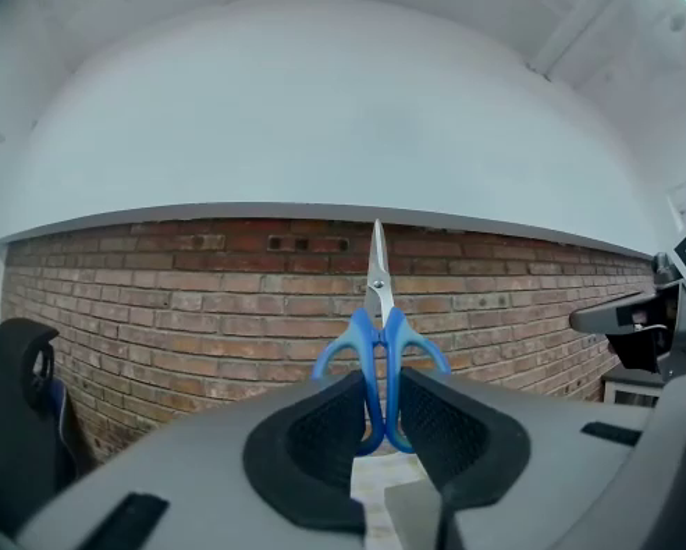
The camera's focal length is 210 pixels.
depth of pixel column 259, row 238 (cm): 60.7
pixel column 237, row 222 distance to camera (cm): 61.4
pixel column 329, row 312 camera range (cm): 57.7
distance from camera to pixel column 185, row 188 (cm): 47.5
direct distance pixel column 259, row 238–pixel column 329, row 312 (cm): 29.6
camera-to-pixel column 238, row 300 distance (cm): 57.8
